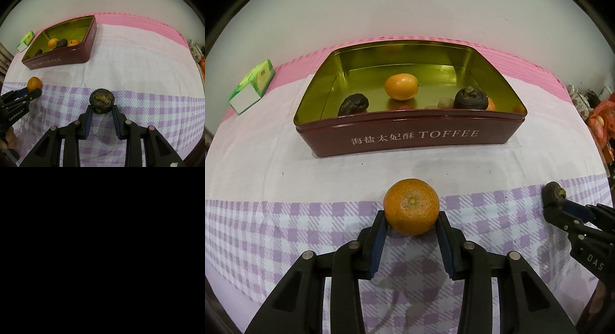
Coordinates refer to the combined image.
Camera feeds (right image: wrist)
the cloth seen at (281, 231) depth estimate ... 11 cm
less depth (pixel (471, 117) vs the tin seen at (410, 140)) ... pixel (471, 117)
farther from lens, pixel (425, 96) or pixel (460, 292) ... pixel (425, 96)
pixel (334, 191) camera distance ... 13 cm
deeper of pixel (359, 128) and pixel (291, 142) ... pixel (291, 142)
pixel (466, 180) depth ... 14 cm
